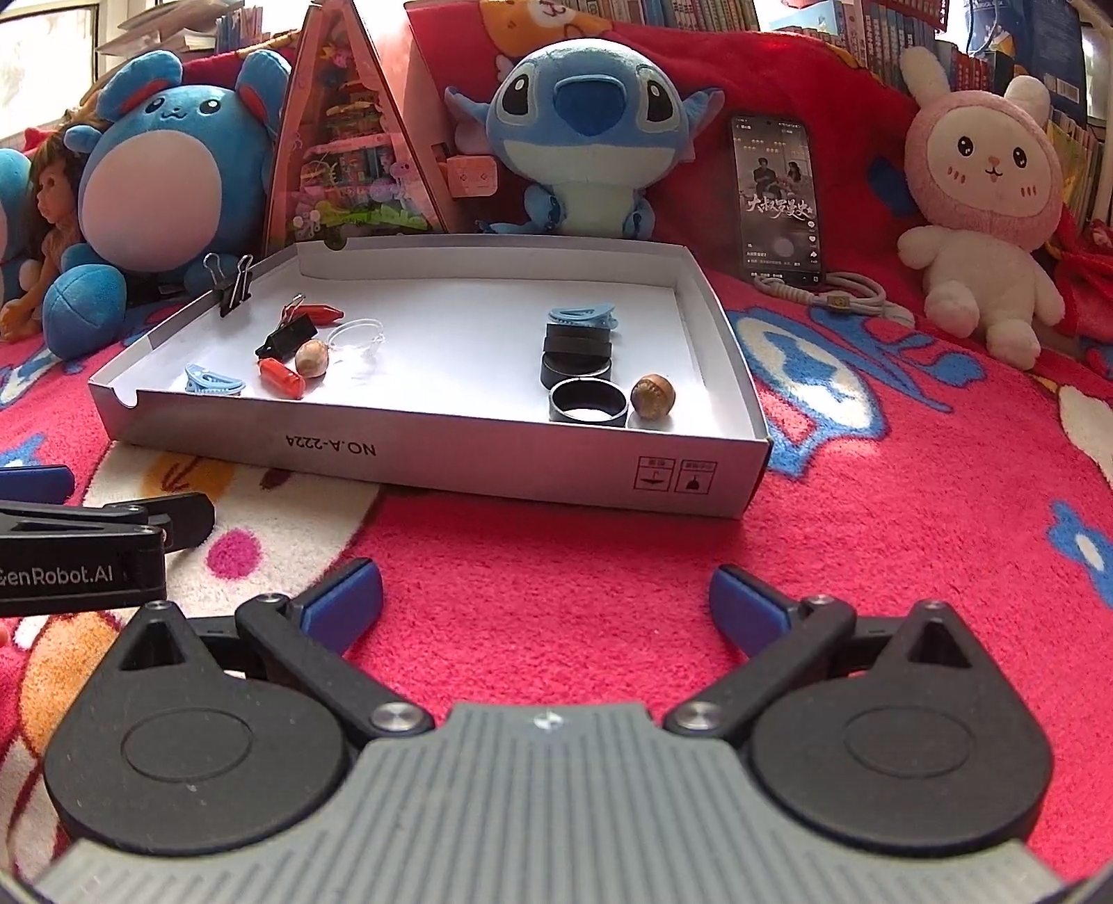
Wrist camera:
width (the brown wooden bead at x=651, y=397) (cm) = 1.9
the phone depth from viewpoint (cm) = 38.5
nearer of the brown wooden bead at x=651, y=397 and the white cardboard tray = white cardboard tray
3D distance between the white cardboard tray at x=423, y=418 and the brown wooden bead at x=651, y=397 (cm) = 9.9
